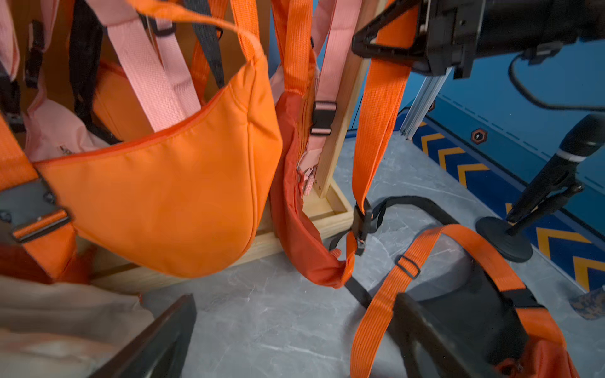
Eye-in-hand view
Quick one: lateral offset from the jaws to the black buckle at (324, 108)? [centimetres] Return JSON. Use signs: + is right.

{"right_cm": 5.1}

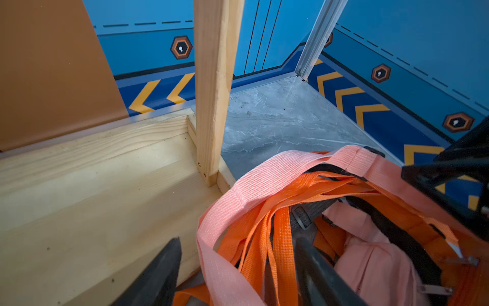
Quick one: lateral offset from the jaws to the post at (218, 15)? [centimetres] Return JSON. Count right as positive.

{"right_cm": -1.4}

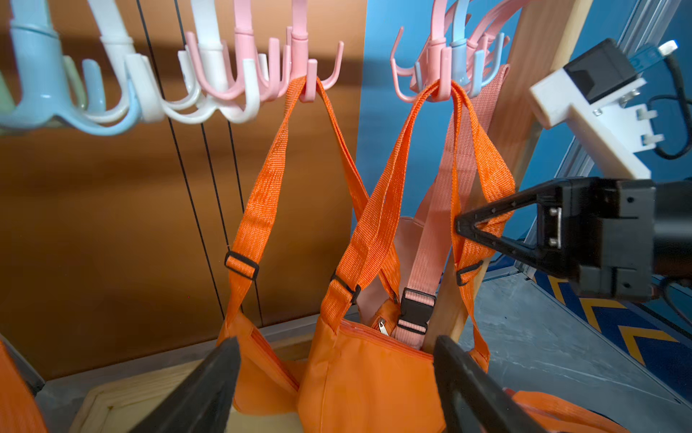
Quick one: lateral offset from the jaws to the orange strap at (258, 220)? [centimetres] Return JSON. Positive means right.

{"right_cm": -6.6}

